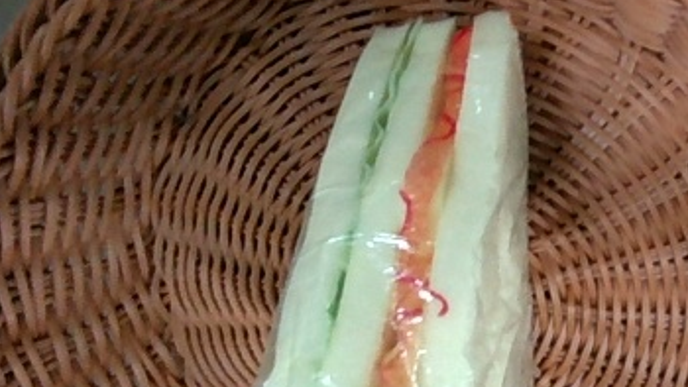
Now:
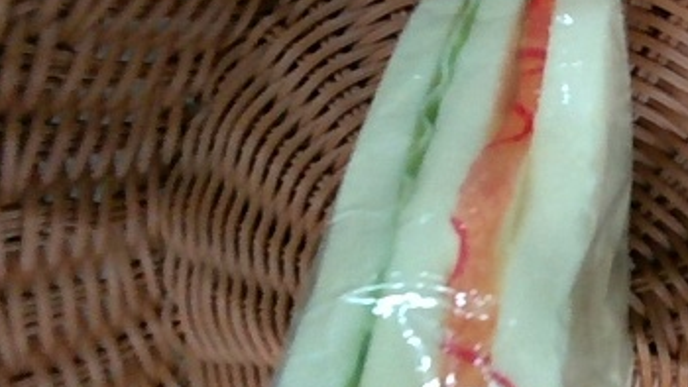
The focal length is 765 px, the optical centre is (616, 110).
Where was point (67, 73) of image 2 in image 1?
[87, 94]
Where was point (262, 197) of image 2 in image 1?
[239, 189]
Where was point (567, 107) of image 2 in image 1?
[479, 115]
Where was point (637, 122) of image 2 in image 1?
[532, 126]
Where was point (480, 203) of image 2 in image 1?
[420, 181]
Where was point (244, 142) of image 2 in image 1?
[225, 146]
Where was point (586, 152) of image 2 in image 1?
[492, 146]
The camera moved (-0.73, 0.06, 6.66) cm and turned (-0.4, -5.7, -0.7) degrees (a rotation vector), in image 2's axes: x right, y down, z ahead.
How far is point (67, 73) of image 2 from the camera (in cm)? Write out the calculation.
In image 1: (87, 94)
Lens distortion: small
With the camera's turn undone = (87, 94) rotated by (0.4, 5.7, 0.7) degrees = (193, 84)
Shift in x = 193 - 67 = 126 px
Pixels from centre = 193 - 616 = -423 px
Depth = (focal length * move right - pixels from centre * move ahead) / shift = (765 * (-0.73) - (-423) * 6.66) / 126 = (-558.45 - (-2817.18)) / 126 = 2258.73 / 126 = 17.9 cm
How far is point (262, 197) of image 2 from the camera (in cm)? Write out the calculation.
In image 1: (239, 189)
Lens distortion: small
With the camera's turn undone = (239, 189) rotated by (0.4, 5.7, 0.7) degrees = (329, 176)
Shift in x = 329 - 262 = 67 px
Pixels from centre = 329 - 616 = -287 px
Depth = (focal length * move right - pixels from centre * move ahead) / shift = (765 * (-0.73) - (-287) * 6.66) / 67 = (-558.45 - (-1911.42)) / 67 = 1352.97 / 67 = 20.2 cm
